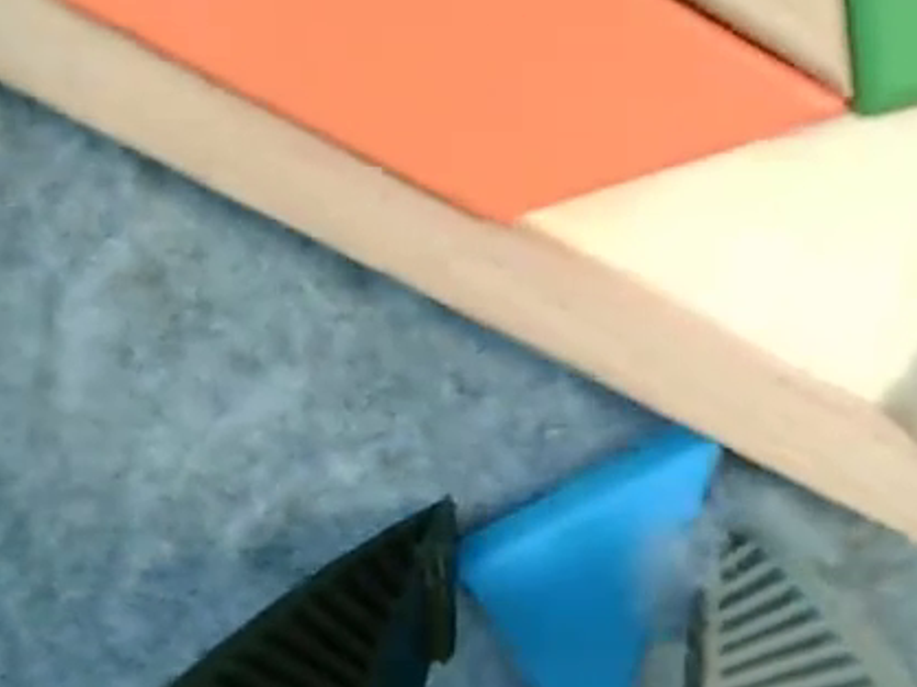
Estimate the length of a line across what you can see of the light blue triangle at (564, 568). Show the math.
True size ≈ 2.1 cm
Edges: (471, 535), (646, 598)
Size in pixels = √((646 − 471)² + (598 − 535)²) = 186 px
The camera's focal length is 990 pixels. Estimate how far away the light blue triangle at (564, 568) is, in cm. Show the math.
Distance from the camera = focal length × true size ÷ size in pixels = 990 × 2.1 ÷ 186 = 11.2 cm
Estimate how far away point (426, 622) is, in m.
0.12
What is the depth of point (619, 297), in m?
0.10
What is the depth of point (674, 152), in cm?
9.2
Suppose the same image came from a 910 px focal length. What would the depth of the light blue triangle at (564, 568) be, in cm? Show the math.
Distance from the camera = focal length × true size ÷ size in pixels = 910 × 2.1 ÷ 186 = 10.3 cm
